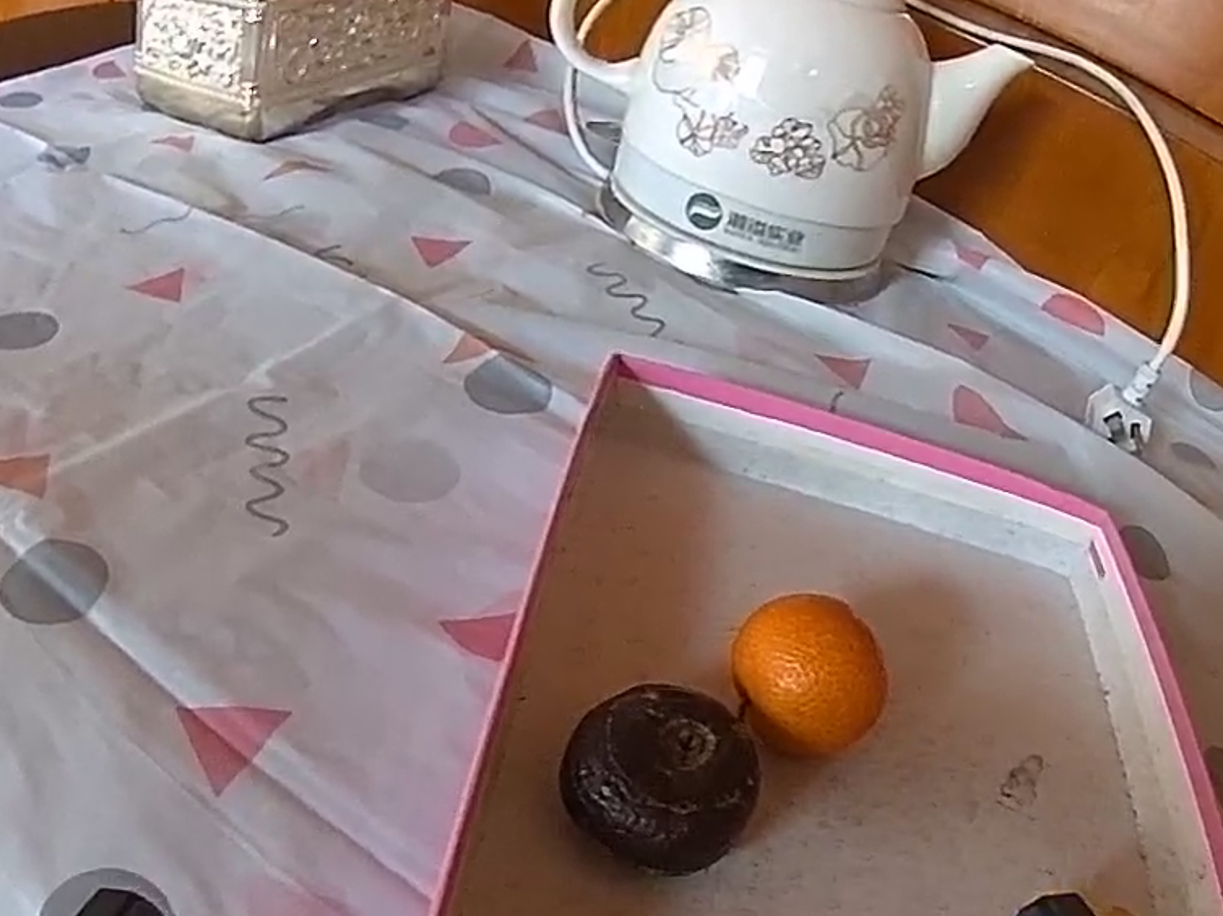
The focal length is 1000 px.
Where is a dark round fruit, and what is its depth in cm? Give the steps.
Position in the image: (660, 773)
Endpoints: (573, 731), (747, 818)
Size in the image = sqrt((747 - 573)**2 + (818 - 731)**2) = 195 px
Actual size ~ 4.1 cm
Distance from the camera = focal length * actual size / size in the image = 1000 * 4.1 / 195 = 21.0 cm
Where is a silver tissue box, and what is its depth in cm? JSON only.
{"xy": [263, 33], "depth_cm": 43.9}
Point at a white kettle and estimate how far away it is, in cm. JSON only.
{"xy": [786, 120], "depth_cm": 39.4}
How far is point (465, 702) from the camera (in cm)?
23.6
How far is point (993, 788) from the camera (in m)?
0.249
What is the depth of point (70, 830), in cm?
18.6
